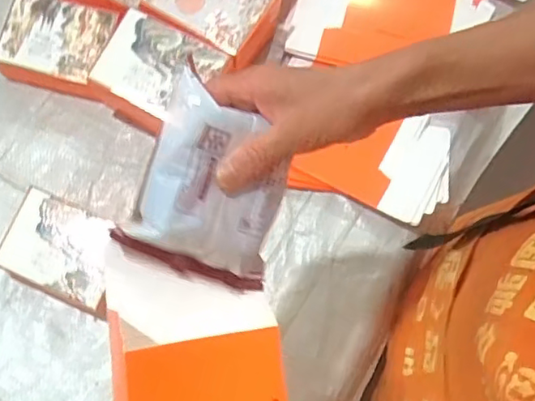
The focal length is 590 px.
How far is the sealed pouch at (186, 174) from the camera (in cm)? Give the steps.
Endpoints: (190, 57), (112, 239)
True size ≈ 12.0 cm
Size in pixels = sqrt((190 - 112)^2 + (239 - 57)^2) = 198 px
Distance from the camera = focal length * true size / size in pixels = 590 * 12.0 / 198 = 35.8 cm
